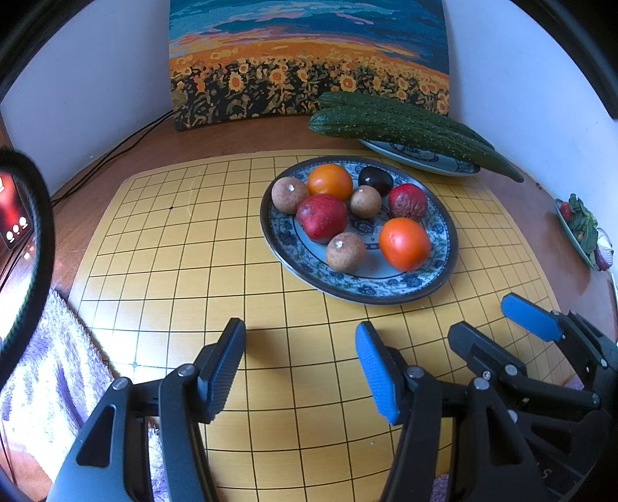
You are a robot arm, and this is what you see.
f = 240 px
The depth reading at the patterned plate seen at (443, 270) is 5.4 in.
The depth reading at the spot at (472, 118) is 13.5 in.
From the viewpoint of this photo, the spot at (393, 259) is 5.3 in away.
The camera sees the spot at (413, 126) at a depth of 7.4 in.
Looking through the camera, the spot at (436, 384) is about 2.5 in away.
